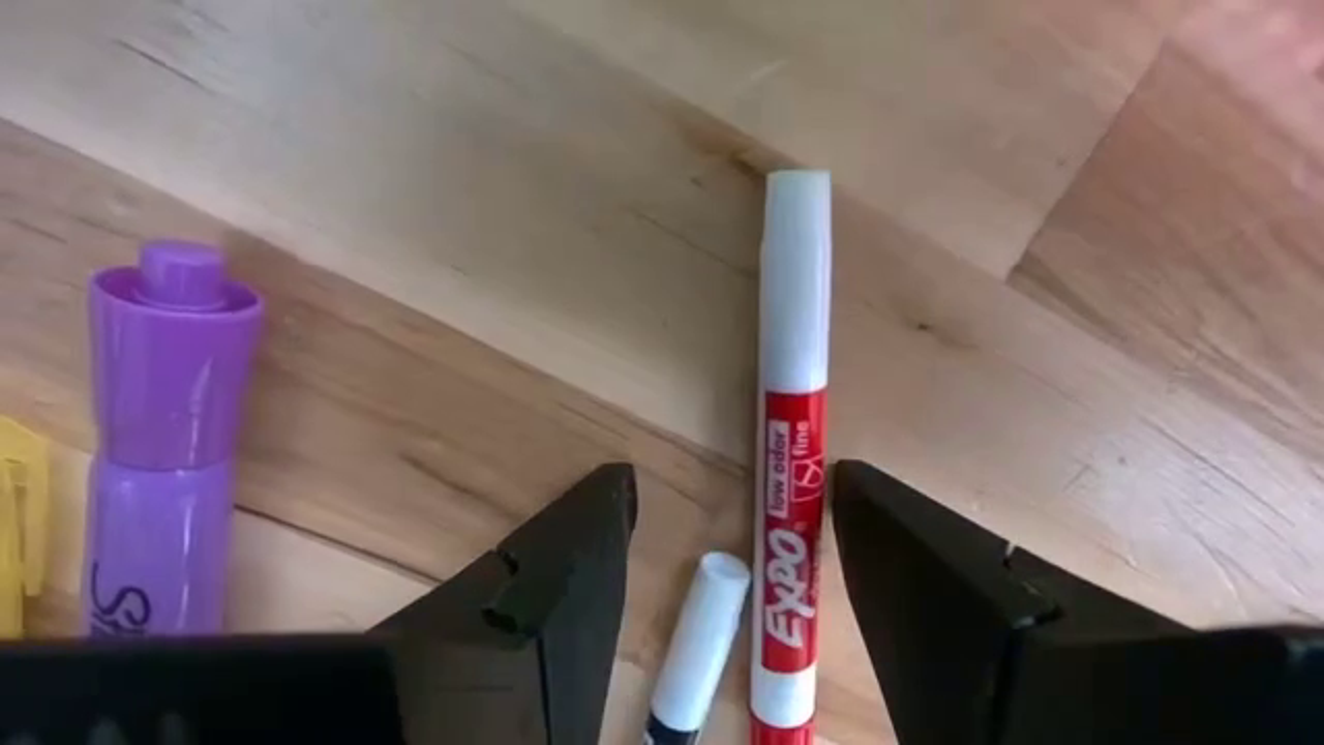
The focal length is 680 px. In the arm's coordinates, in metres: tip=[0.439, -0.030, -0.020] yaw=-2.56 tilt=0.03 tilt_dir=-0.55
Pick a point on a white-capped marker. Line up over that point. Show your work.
White-capped marker: at (694, 634)
Spot straight below the gripper: (738, 490)
Error right in the image ≈ -0.008 m
Error up in the image ≈ -0.015 m
Image right, in the arm's axes = (cos(yaw), sin(yaw)) = (cos(-2.56), sin(-2.56)) = (-0.836, -0.549)
Image up, in the arm's axes = (-sin(yaw), cos(yaw)) = (0.549, -0.836)
Move = error right * image right + error up * image up = -0.008 * (-0.836, -0.549) + (-0.015) * (0.549, -0.836) = (-0.002, 0.017) m
Goal = tip + move = (0.439, -0.030) + (-0.002, 0.017) = (0.437, -0.013) m
Length of the move = sqrt((-0.002)^2 + 0.017^2) = 0.017 m
Lined up to begin with (within 0.02 m)? 0.017 < 0.02, so yes
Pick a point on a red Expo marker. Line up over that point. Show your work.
Red Expo marker: at (793, 414)
Spot straight below the gripper: (738, 490)
Error right in the image ≈ 0.005 m
Error up in the image ≈ 0.021 m
Image right, in the arm's axes = (cos(yaw), sin(yaw)) = (cos(-2.56), sin(-2.56)) = (-0.836, -0.549)
Image up, in the arm's axes = (-sin(yaw), cos(yaw)) = (0.549, -0.836)
Move = error right * image right + error up * image up = 0.005 * (-0.836, -0.549) + 0.021 * (0.549, -0.836) = (0.007, -0.020) m
Goal = tip + move = (0.439, -0.030) + (0.007, -0.020) = (0.446, -0.050) m
Length of the move = sqrt(0.007^2 + (-0.020)^2) = 0.021 m
Lined up to begin with (within 0.02 m)? 0.021 >= 0.02, so no
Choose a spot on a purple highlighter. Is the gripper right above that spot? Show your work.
Purple highlighter: at (154, 433)
Spot straight below the gripper: (738, 490)
Error right in the image ≈ -0.073 m
Error up in the image ≈ 0.020 m
Image right, in the arm's axes = (cos(yaw), sin(yaw)) = (cos(-2.56), sin(-2.56)) = (-0.836, -0.549)
Image up, in the arm's axes = (-sin(yaw), cos(yaw)) = (0.549, -0.836)
Move = error right * image right + error up * image up = -0.073 * (-0.836, -0.549) + 0.020 * (0.549, -0.836) = (0.072, 0.023) m
Goal = tip + move = (0.439, -0.030) + (0.072, 0.023) = (0.511, -0.007) m
Length of the move = sqrt(0.072^2 + 0.023^2) = 0.076 m
Lined up (within 0.02 m)? 0.076 >= 0.02, so no
